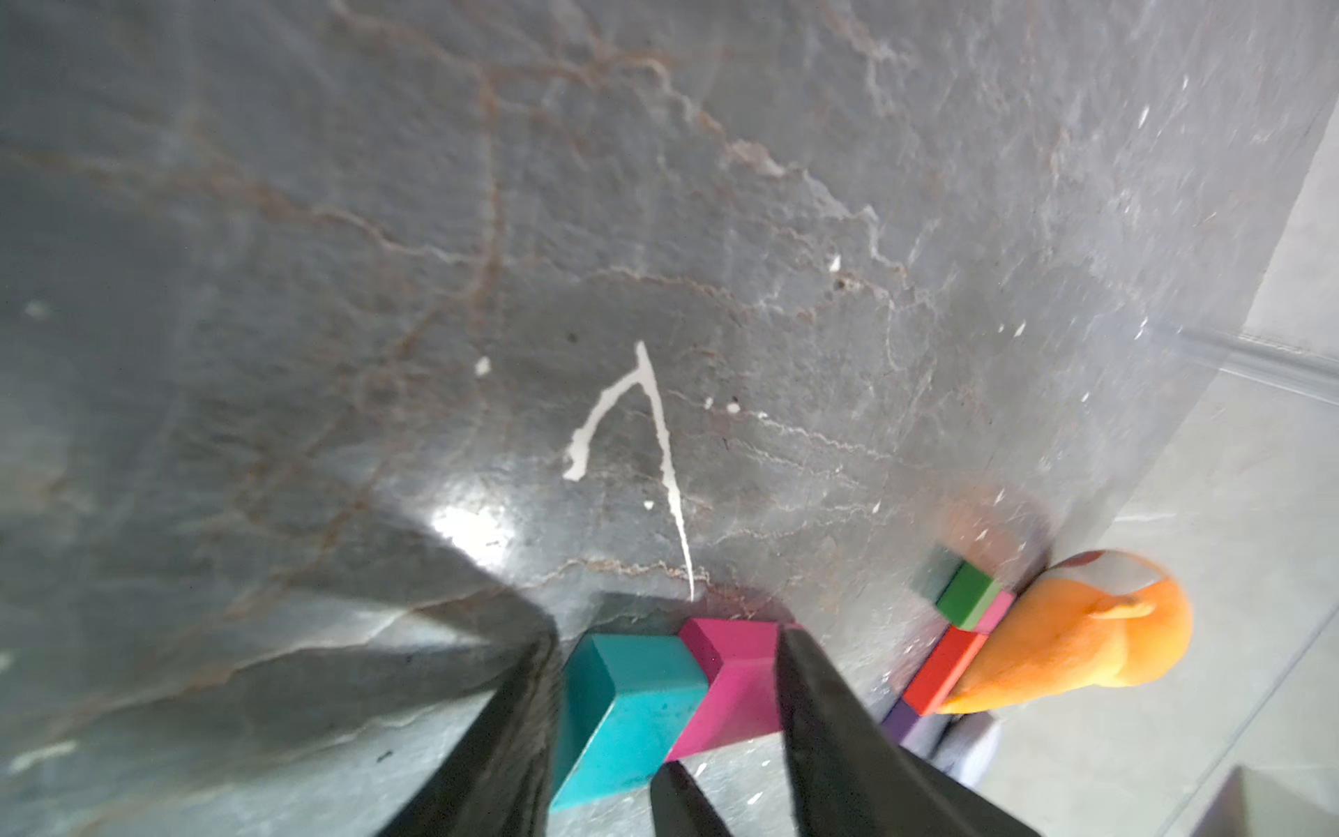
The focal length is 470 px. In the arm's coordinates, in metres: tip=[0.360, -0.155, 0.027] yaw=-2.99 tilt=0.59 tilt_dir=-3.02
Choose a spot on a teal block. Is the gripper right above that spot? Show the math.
Teal block: at (631, 713)
Spot straight below the gripper: (657, 649)
Offset right in the image ≈ -0.010 m
Offset up in the image ≈ -0.004 m
Image right, in the arm's axes = (cos(yaw), sin(yaw)) = (cos(-2.99), sin(-2.99)) = (-0.989, -0.151)
Image up, in the arm's axes = (-sin(yaw), cos(yaw)) = (0.151, -0.989)
Move = offset right * image right + offset up * image up = -0.010 * (-0.989, -0.151) + (-0.004) * (0.151, -0.989) = (0.009, 0.005) m
Target = tip + move = (0.360, -0.155) + (0.009, 0.005) = (0.369, -0.150) m
Length of the move = sqrt(0.009^2 + 0.005^2) = 0.010 m
Lined up (within 0.02 m)? 0.010 < 0.02, so yes
